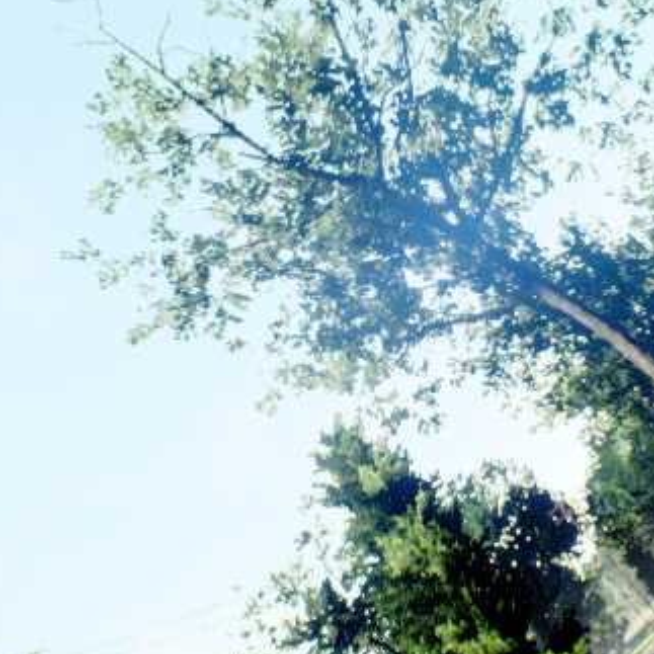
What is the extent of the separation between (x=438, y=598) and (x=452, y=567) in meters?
1.25

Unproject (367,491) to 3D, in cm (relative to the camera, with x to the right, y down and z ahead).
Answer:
(188, 659, 2707)

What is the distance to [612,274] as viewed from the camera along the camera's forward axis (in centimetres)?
2098

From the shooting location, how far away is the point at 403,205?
61.9 feet

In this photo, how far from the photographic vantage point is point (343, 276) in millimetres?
22366

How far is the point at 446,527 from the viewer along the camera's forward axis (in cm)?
2580

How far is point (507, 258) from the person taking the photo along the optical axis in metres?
18.5

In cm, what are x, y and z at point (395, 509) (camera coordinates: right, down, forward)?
(303, 733, 2696)

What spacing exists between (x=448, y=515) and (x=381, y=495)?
2.90 metres

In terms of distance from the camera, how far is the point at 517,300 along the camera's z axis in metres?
18.8

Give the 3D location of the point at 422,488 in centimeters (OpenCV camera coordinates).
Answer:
(422, 672, 2760)

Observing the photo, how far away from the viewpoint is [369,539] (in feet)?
87.7

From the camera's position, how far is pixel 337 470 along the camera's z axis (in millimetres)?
28114

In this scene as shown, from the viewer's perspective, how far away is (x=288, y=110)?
1836 centimetres

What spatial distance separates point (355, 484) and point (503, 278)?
38.0ft

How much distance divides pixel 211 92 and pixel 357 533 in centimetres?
1844
